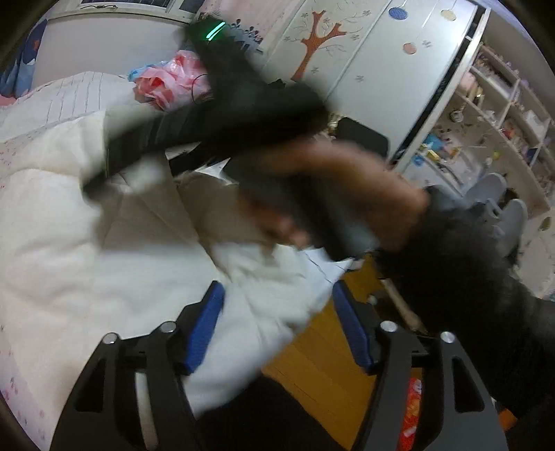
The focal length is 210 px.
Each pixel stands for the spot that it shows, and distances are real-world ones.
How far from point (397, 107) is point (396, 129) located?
0.150 meters

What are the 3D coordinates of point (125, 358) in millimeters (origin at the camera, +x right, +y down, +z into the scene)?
(-60, 50, 57)

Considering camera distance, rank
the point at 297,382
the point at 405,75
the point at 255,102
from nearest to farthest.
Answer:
1. the point at 255,102
2. the point at 297,382
3. the point at 405,75

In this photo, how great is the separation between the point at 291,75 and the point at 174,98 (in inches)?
40.33

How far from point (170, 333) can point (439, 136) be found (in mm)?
1794

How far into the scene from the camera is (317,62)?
3.668 ft

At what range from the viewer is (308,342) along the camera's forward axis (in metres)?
0.850

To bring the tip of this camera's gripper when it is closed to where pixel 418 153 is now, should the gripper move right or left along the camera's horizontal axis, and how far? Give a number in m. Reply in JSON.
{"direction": "right", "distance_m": 0.899}

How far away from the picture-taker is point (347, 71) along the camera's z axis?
1.053 metres

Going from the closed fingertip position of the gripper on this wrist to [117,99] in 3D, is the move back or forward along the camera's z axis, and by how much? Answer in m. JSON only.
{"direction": "forward", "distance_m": 0.379}

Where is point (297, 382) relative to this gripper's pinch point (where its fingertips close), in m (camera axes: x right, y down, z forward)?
(0.080, 0.578, 0.573)

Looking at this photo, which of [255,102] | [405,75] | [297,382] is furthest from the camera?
[405,75]

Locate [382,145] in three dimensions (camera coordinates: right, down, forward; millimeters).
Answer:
(615, -504, 1082)

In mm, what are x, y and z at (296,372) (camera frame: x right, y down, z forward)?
(76, 578, 733)

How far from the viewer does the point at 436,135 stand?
113.6 centimetres

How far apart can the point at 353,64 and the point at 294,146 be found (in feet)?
4.795

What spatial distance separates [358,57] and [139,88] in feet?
4.138

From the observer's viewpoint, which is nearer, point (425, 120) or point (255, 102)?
point (255, 102)

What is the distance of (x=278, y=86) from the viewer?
0.268 ft

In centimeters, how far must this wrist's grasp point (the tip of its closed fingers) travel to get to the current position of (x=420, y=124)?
138.2

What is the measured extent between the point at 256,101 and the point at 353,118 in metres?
1.381

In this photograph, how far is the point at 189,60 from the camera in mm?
686

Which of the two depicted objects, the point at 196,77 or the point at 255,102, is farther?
the point at 196,77

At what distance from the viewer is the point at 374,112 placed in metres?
1.092

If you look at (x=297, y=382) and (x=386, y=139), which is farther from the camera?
(x=386, y=139)

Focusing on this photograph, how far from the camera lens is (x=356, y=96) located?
3.624 ft

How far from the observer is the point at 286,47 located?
3.787 feet
